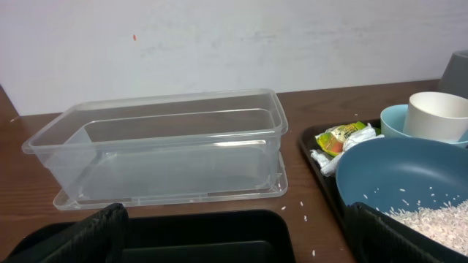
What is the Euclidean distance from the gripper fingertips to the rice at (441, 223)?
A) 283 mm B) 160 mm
A
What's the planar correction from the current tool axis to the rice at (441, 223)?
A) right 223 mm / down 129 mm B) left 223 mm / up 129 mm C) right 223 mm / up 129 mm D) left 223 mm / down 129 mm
A
